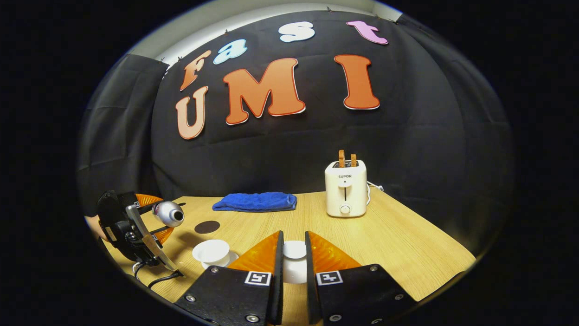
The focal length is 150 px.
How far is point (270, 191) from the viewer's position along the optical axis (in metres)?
0.670

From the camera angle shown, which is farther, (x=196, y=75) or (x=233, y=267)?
(x=196, y=75)

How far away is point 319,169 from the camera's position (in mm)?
602

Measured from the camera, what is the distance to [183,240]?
0.302 m

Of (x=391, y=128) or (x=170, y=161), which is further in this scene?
(x=170, y=161)

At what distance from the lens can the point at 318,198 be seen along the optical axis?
1.872 ft

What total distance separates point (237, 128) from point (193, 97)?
432mm

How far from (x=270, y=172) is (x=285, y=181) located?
8.0 cm

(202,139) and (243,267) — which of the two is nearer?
(243,267)

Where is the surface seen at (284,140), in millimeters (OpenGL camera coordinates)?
(-22, 104, -597)

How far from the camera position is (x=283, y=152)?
0.611 meters

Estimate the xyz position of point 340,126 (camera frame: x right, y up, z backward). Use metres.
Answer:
(0.195, 0.159, -0.528)

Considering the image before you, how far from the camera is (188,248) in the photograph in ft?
0.882

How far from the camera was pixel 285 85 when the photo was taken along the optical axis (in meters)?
0.532

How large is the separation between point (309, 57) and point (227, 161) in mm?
660

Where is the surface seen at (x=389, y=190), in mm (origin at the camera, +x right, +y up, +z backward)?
(432, -131, -525)

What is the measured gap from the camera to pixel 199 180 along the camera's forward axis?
2.361ft

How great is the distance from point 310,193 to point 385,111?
50.8 centimetres

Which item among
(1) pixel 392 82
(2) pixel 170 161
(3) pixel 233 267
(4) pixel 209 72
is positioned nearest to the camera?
(3) pixel 233 267

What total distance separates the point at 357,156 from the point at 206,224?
639 millimetres

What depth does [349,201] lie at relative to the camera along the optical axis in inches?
14.11

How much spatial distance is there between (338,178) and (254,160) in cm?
40.5

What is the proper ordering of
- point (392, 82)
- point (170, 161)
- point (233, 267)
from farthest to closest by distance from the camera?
1. point (170, 161)
2. point (392, 82)
3. point (233, 267)
